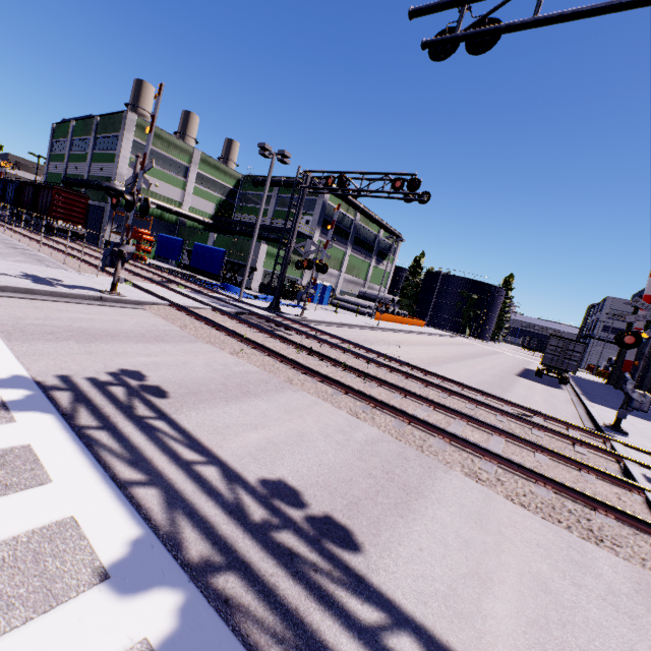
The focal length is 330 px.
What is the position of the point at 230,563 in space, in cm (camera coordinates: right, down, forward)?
(-88, 219, 301)

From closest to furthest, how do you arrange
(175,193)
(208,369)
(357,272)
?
(208,369) → (175,193) → (357,272)

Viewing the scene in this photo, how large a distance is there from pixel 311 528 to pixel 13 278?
1277cm

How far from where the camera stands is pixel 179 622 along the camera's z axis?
242 centimetres

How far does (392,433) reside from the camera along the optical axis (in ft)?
22.9

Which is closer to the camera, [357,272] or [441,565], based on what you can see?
[441,565]

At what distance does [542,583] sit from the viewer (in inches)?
150

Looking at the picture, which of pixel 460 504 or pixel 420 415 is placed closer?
pixel 460 504

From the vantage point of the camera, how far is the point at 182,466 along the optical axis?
4148mm

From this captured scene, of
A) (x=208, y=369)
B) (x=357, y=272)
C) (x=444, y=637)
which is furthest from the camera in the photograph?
(x=357, y=272)

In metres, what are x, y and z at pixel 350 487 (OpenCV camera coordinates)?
(0.36, 2.33, 4.67)

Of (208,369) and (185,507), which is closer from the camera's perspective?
(185,507)

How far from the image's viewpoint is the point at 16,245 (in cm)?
2006

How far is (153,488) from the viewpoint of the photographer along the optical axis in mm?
3645

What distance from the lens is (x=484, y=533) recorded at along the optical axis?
14.6 feet

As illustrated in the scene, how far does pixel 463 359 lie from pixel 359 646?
24.8 meters

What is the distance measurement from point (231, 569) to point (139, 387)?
413 cm

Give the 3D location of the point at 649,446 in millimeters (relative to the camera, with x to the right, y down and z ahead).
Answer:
(11337, 4218, 11391)

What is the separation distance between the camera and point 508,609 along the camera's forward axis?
3.32 m

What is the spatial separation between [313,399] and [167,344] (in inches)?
174

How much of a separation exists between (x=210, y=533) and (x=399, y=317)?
43910mm

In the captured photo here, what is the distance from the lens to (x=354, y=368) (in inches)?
426

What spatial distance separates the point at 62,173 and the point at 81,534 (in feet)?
193
